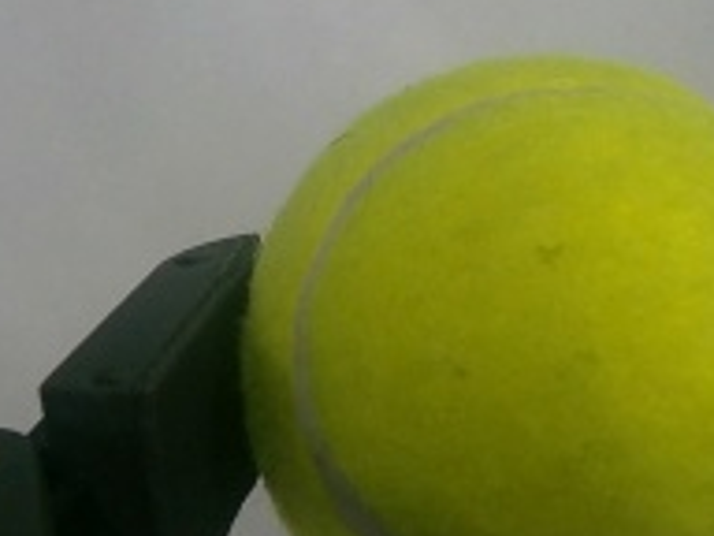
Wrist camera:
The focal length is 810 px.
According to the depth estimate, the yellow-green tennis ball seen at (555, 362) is seven centimetres from the camera.
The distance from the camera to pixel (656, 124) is seven centimetres.
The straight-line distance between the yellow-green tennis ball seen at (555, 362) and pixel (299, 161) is thirteen centimetres.
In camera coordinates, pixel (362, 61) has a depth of nineteen centimetres.
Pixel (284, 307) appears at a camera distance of eight centimetres.
